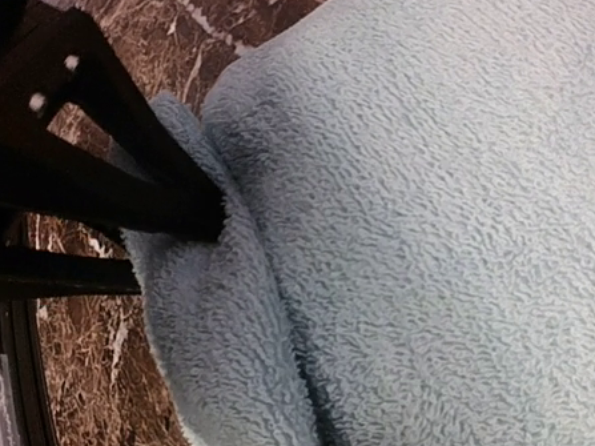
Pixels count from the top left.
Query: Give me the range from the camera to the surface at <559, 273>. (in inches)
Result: About 2.7 inches
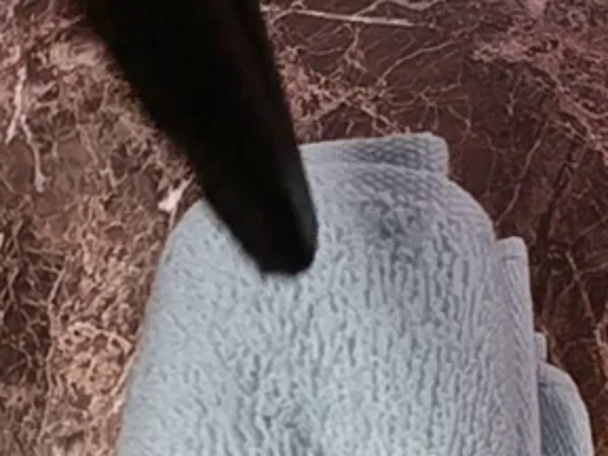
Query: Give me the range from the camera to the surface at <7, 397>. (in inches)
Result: About 7.0 inches
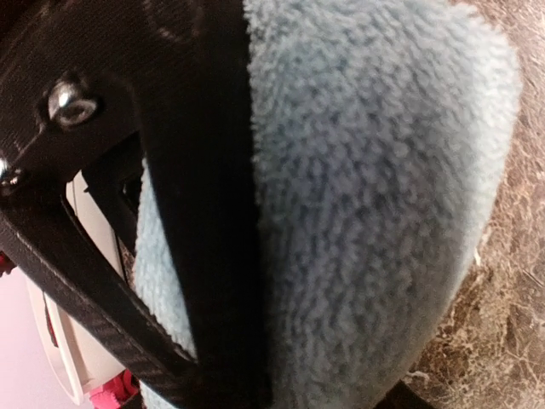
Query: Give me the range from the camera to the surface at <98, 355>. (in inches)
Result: About 7.3 inches
